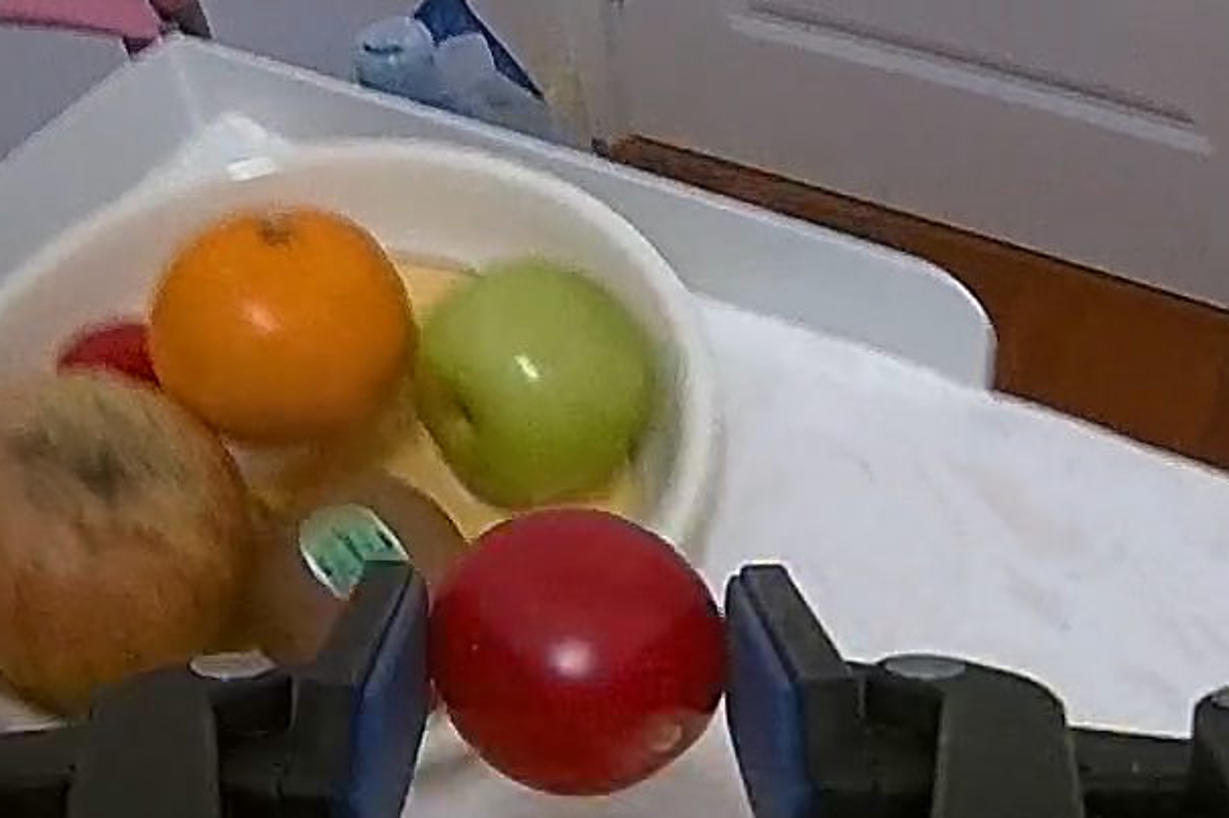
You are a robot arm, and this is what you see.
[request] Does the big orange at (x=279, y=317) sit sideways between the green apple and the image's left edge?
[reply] yes
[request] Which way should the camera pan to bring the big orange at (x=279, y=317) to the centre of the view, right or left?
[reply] left
